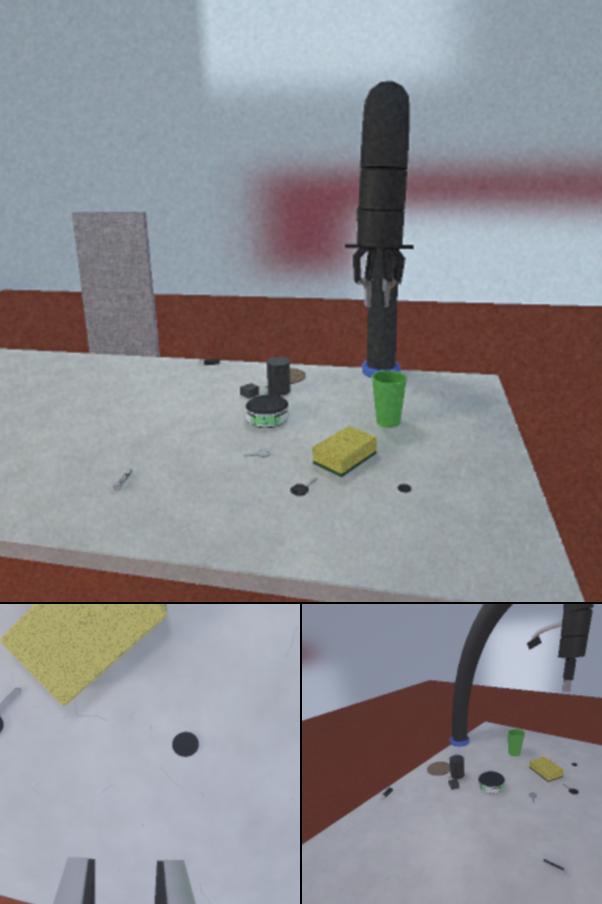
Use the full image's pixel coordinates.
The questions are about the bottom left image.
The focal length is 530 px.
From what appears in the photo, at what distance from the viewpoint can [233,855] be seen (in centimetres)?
47.9

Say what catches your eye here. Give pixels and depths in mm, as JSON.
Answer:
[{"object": "coin", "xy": [185, 744], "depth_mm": 432}, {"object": "sponge", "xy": [85, 621], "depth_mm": 361}]

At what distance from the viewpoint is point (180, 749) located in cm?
43.4

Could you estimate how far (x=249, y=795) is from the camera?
0.452m

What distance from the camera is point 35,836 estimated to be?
0.476 m

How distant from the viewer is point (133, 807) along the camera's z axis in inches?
18.11

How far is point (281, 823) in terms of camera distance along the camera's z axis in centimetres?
46.4
